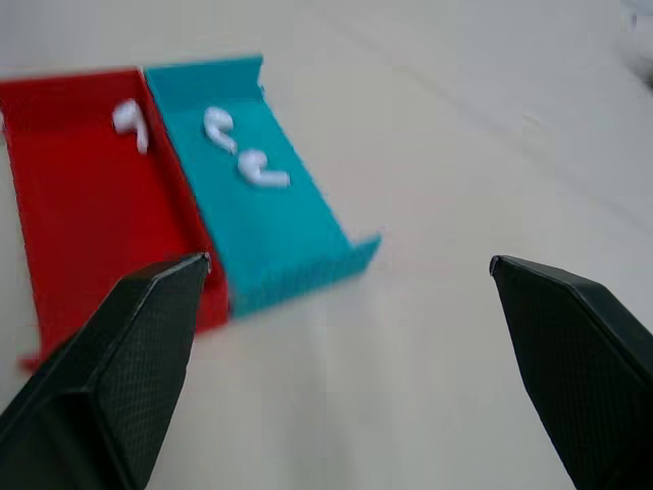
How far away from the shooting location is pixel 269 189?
0.257 metres

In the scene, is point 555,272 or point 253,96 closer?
point 555,272

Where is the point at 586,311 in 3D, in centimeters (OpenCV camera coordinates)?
(4.4, 1.1, 6.6)

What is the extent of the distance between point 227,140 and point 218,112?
2.5cm

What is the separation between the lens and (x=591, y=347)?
65 millimetres

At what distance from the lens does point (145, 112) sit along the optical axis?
0.261m

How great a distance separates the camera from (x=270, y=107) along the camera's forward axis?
300mm

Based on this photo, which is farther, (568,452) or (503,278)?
(503,278)

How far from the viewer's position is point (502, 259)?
9.7cm

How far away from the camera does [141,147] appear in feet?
0.829

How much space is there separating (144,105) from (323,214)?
137 mm

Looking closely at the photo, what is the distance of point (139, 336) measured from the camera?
0.063 m

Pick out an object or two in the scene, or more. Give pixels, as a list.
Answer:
- tray (179, 204)

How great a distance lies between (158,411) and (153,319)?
0.017 m

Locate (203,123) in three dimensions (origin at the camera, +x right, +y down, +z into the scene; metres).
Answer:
(-0.080, -0.083, 0.277)

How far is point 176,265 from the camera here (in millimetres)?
86

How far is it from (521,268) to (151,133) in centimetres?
24.1

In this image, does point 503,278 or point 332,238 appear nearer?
point 503,278
